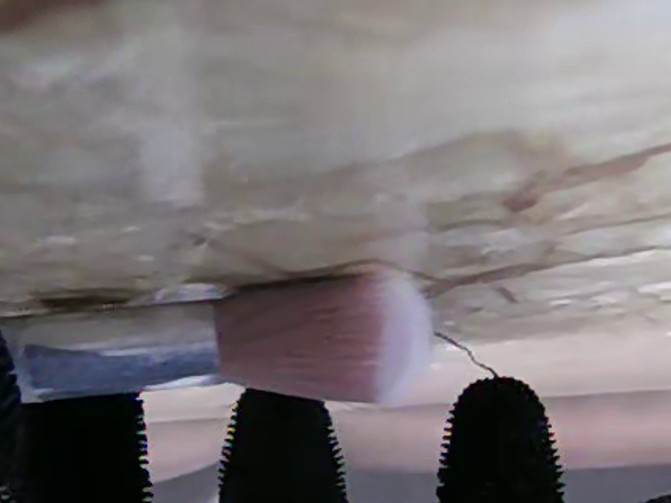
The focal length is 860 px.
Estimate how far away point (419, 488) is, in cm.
40.6
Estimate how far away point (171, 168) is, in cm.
6.3
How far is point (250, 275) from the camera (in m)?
0.10
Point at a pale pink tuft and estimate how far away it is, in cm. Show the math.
Pixel: (323, 340)
Edge pixels: (220, 352), (432, 330)
Apparent size = √((432 - 220)² + (352 - 330)²) = 213 px
True size ≈ 2.7 cm
Depth = focal length × true size / apparent size = 860 × 2.7 / 213 = 10.9 cm
